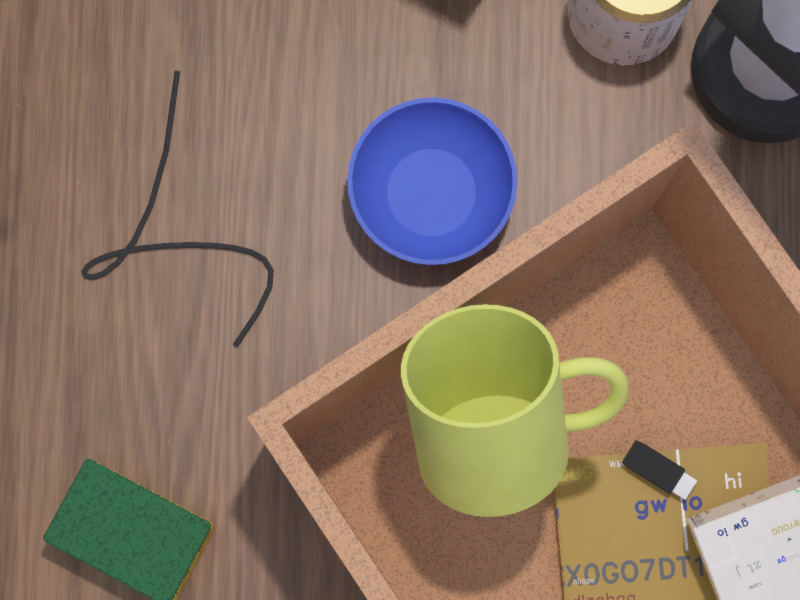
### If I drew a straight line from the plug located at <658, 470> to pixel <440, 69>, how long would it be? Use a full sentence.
The direct distance between the plug located at <658, 470> and pixel <440, 69> works out to 0.29m.

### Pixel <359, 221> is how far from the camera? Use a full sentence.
In this image, the depth of pixel <359, 221> is roughly 1.28m.

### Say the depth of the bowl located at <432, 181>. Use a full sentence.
From the lens, the bowl located at <432, 181> is about 1.32m away.

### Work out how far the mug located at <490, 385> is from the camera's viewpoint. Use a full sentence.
In this image, the depth of the mug located at <490, 385> is roughly 1.19m.

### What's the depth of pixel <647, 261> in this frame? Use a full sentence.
Pixel <647, 261> is at a depth of 1.31m.

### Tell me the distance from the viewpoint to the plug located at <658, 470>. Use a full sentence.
The depth of the plug located at <658, 470> is 1.27m.

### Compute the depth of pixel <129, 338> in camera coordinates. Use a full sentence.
Pixel <129, 338> sits 1.31m from the camera.

